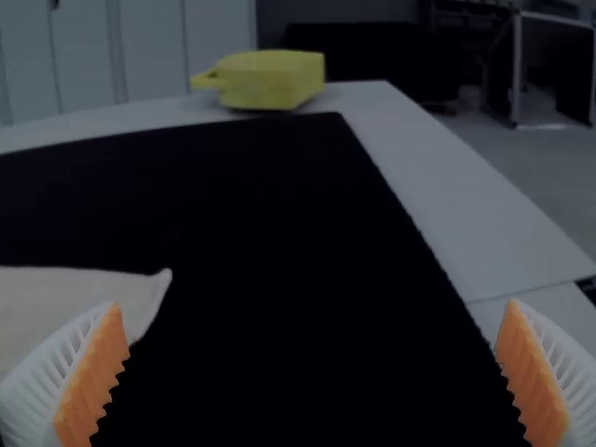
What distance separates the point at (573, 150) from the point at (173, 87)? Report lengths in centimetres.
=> The distance is about 270.7 centimetres.
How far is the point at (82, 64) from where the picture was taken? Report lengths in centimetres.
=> Looks like 308.1 centimetres.
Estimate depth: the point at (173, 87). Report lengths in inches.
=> I'd say 130.4 inches.
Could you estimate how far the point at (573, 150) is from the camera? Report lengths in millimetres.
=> It's about 2849 millimetres away.
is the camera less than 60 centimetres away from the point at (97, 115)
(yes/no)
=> No.
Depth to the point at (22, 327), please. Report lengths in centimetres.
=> Estimated at 39.7 centimetres.
